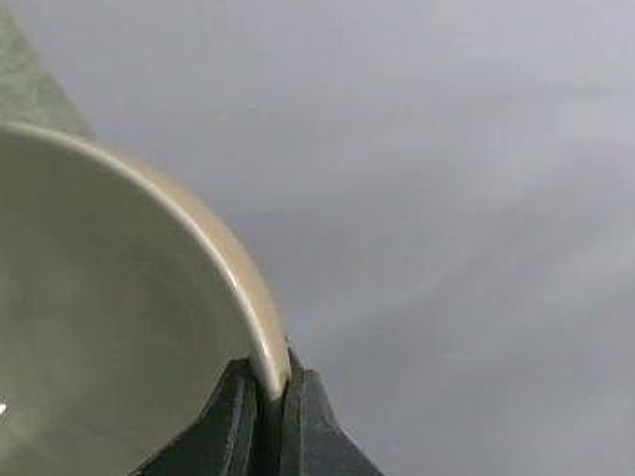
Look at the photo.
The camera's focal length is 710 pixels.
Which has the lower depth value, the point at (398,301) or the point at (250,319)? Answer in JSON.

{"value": "point at (250,319)"}

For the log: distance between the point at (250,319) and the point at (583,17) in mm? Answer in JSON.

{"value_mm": 456}

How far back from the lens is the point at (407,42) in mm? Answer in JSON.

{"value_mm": 516}

